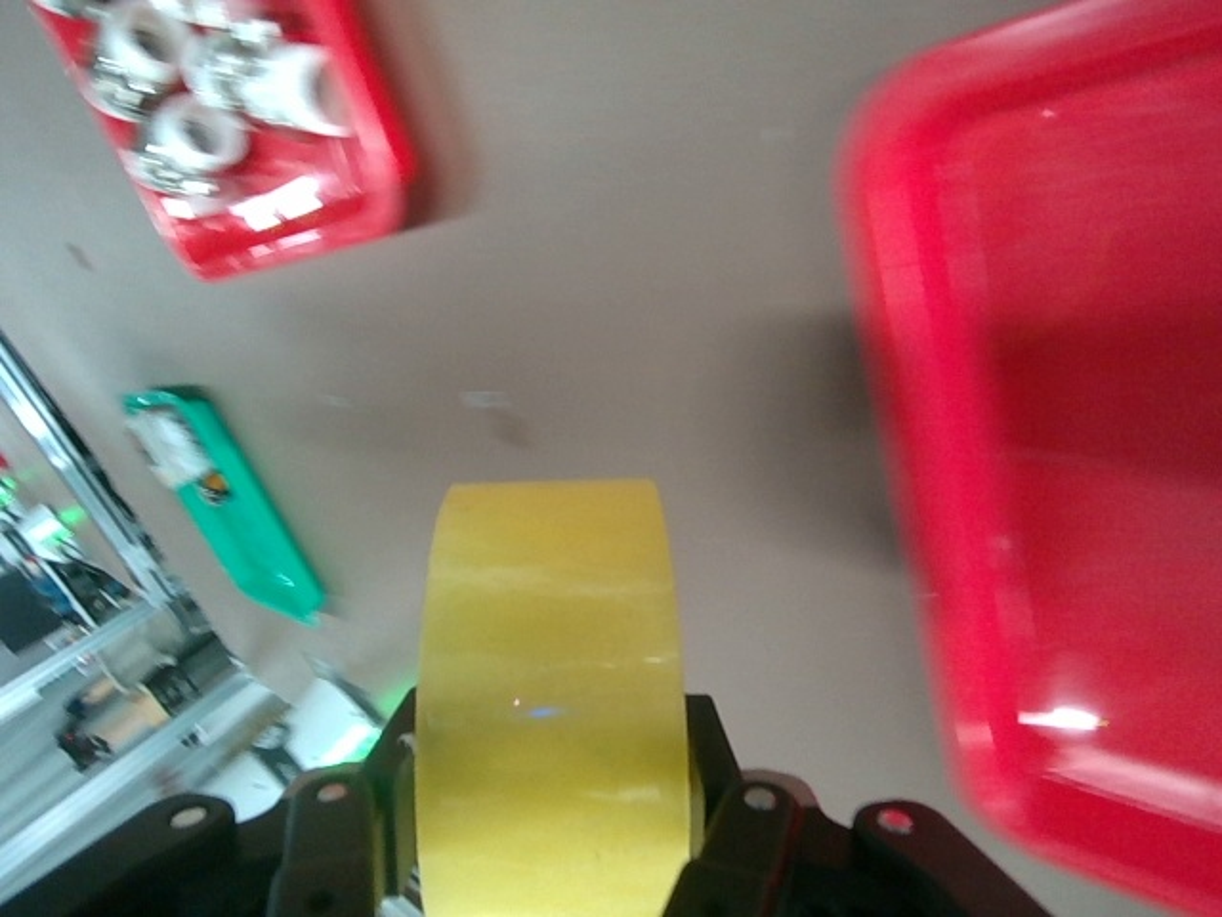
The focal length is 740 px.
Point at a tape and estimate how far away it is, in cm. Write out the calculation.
Pixel: (554, 791)
Edges: (419, 699), (682, 699)
Apparent size = 682 − 419 = 263 px
True size ≈ 4.8 cm
Depth = focal length × true size ÷ apparent size = 740 × 4.8 ÷ 263 = 13.5 cm
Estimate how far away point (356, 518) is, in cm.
71.9
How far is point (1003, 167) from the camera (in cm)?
22.2
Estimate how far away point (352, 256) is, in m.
0.479
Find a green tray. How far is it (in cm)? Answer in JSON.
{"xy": [249, 535], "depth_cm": 94.1}
